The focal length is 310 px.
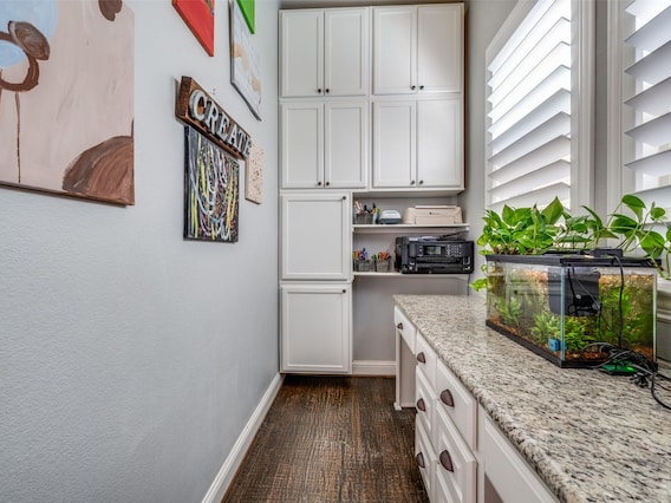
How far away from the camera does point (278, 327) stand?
7.97ft

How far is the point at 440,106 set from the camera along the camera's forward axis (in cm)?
239

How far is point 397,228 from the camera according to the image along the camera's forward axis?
2.64 m

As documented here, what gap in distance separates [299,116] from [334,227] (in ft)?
3.02

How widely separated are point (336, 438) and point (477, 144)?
215 centimetres

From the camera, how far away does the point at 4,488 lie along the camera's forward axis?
505 mm

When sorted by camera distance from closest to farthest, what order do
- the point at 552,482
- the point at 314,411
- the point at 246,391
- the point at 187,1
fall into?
the point at 552,482 < the point at 187,1 < the point at 246,391 < the point at 314,411

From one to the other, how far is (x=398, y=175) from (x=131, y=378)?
2.13 m

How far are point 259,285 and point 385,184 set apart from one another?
4.07 ft

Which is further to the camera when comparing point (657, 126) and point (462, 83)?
point (462, 83)

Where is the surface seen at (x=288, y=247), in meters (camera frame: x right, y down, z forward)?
(-0.37, -0.03, 2.42)

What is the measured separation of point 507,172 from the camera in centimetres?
174

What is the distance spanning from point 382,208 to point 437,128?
0.77 m

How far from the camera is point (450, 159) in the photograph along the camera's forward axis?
239cm

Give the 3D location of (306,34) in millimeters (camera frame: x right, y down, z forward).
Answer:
(-228, -1702, 2426)

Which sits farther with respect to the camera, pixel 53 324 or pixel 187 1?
pixel 187 1

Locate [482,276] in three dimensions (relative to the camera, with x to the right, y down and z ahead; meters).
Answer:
(1.00, 0.17, 2.11)

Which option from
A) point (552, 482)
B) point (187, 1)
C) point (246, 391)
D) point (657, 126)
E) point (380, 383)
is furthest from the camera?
point (380, 383)

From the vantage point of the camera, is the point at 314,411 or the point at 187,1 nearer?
the point at 187,1

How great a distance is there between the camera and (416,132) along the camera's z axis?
7.89 feet

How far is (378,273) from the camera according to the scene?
2.43 m

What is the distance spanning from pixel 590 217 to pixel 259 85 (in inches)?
71.9

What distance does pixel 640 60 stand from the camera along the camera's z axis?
907mm
